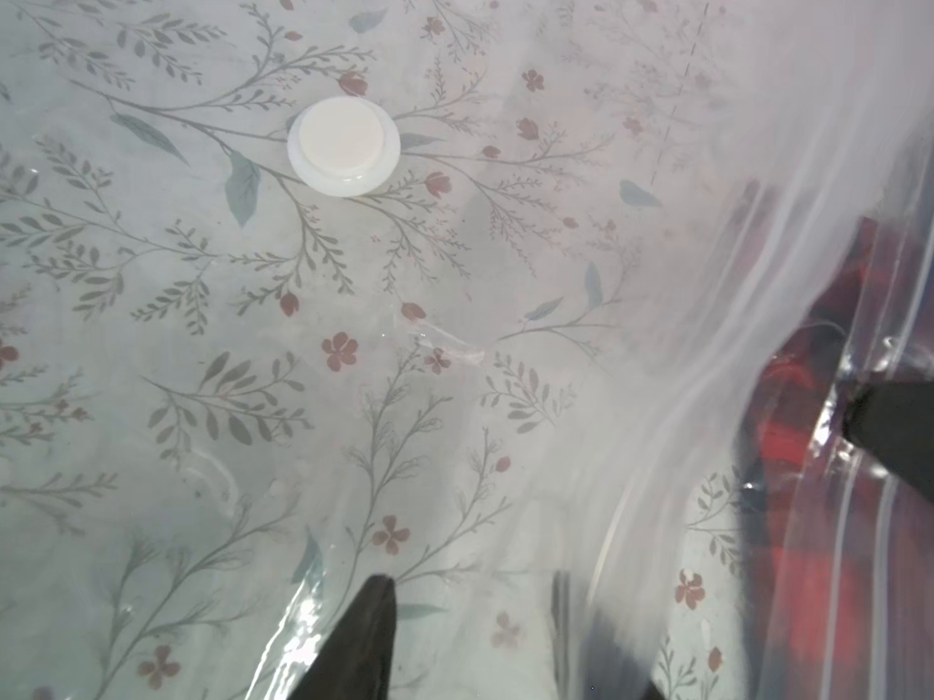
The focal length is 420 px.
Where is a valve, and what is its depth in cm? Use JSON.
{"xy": [343, 145], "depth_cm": 22.0}
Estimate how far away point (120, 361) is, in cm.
16.9
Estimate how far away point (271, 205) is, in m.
0.20
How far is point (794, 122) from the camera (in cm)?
31.2
